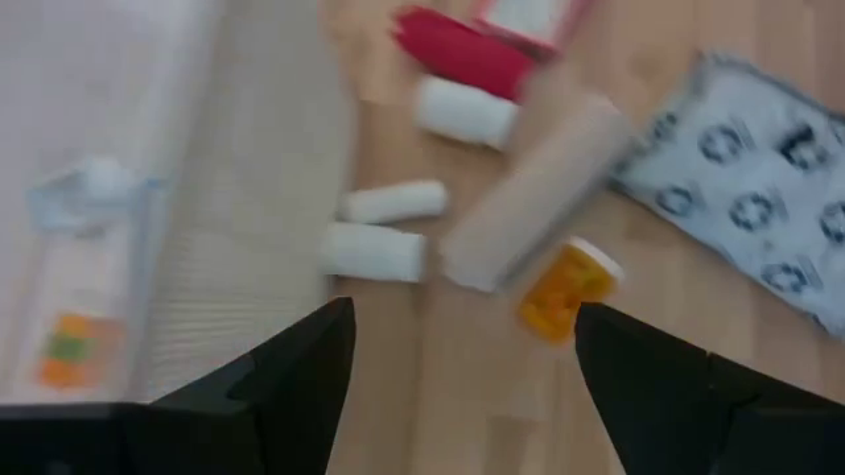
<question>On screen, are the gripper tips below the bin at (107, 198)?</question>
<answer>Yes.</answer>
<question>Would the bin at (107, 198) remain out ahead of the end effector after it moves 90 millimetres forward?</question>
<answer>Yes.</answer>
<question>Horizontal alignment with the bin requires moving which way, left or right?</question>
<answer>Left.</answer>
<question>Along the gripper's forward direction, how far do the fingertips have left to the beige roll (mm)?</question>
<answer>189 millimetres.</answer>
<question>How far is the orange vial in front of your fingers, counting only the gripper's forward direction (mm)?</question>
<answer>176 millimetres.</answer>
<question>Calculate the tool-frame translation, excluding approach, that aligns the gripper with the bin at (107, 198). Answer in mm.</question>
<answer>Left: 261 millimetres, down: 26 millimetres.</answer>
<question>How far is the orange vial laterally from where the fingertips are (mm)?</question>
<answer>Right: 89 millimetres.</answer>
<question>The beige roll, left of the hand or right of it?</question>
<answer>Right.</answer>
